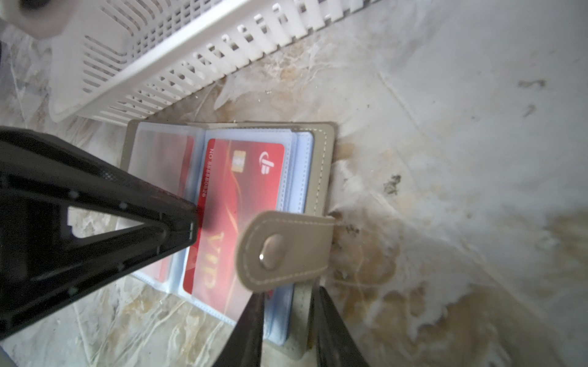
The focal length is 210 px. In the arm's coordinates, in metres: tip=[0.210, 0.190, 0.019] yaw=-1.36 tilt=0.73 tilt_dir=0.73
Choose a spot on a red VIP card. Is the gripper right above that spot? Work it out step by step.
Red VIP card: pixel (242, 172)
Where the gripper would land: (291, 299)
Gap right in the image ≈ -0.027 m
Gap up in the image ≈ 0.057 m
Image right, in the arm's axes = (cos(yaw), sin(yaw)) = (cos(-1.36), sin(-1.36)) = (0.209, -0.978)
Image up, in the arm's axes = (-sin(yaw), cos(yaw)) = (0.978, 0.209)
Move = gap right * image right + gap up * image up = -0.027 * (0.209, -0.978) + 0.057 * (0.978, 0.209) = (0.050, 0.038) m
New position = tip + move = (0.210, 0.190) + (0.050, 0.038) = (0.260, 0.228) m
Length of the move = sqrt(0.050^2 + 0.038^2) = 0.063 m
Lined up (within 0.02 m)? 0.063 >= 0.02, so no
